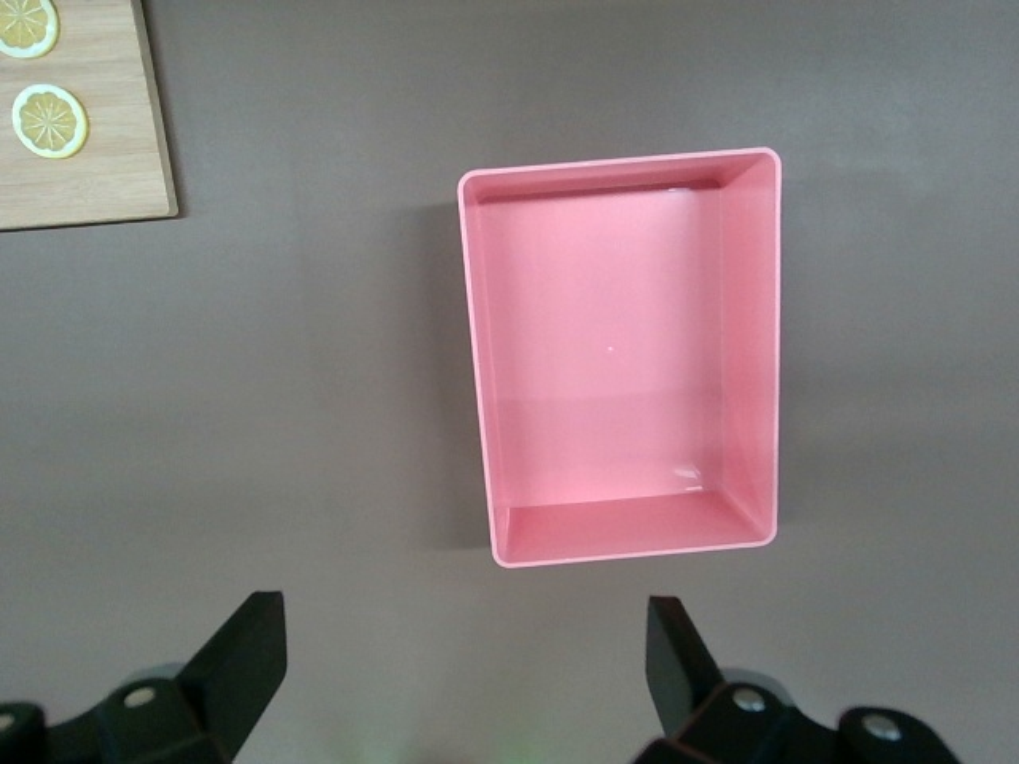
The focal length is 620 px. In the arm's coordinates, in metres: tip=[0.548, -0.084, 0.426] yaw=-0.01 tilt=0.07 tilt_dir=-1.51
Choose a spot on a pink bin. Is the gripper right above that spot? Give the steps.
Pink bin: at (624, 274)
Where the gripper would land: (495, 364)
Offset right in the picture ~ 0.119 m
Offset up in the picture ~ 0.082 m
Picture right, in the arm's axes = (cos(yaw), sin(yaw)) = (cos(-0.01), sin(-0.01)) = (1.000, -0.010)
Picture up, in the arm's axes = (-sin(yaw), cos(yaw)) = (0.010, 1.000)
Move = offset right * picture right + offset up * picture up = 0.119 * (1.000, -0.010) + 0.082 * (0.010, 1.000) = (0.120, 0.081) m
Target = tip + move = (0.548, -0.084) + (0.120, 0.081) = (0.668, -0.003) m
Distance to move = sqrt(0.120**2 + 0.081**2) = 0.145 m
Lined up (within 0.02 m)? 0.145 >= 0.02, so no
